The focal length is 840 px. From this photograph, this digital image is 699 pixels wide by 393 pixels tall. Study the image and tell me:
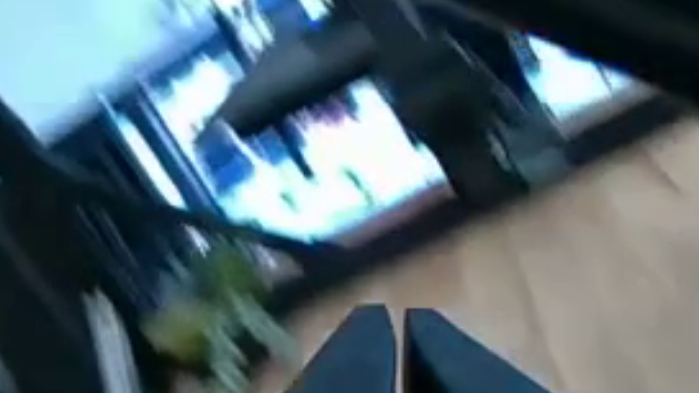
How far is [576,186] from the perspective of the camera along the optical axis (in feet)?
2.318

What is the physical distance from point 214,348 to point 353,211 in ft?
0.649

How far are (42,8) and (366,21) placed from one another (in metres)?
2.586

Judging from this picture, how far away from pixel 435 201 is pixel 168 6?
283.0 cm

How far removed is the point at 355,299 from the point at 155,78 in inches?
108.82

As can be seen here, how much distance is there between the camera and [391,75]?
2.386 ft

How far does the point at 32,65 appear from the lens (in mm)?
2961

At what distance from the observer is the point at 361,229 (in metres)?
0.791

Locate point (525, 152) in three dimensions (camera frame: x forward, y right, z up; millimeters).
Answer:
(758, 158, 40)

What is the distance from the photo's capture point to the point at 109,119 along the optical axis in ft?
10.603

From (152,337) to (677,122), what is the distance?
486 millimetres

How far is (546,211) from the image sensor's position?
69.6 cm

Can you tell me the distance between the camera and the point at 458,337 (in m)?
0.095

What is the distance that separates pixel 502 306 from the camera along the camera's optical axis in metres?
0.607

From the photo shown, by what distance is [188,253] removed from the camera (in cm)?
73.9

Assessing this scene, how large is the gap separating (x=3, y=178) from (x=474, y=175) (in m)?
0.424

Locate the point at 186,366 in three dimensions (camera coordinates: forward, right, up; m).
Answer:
(0.746, -0.149, -0.153)

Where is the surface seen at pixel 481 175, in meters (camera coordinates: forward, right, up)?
(0.754, 0.118, 0.019)
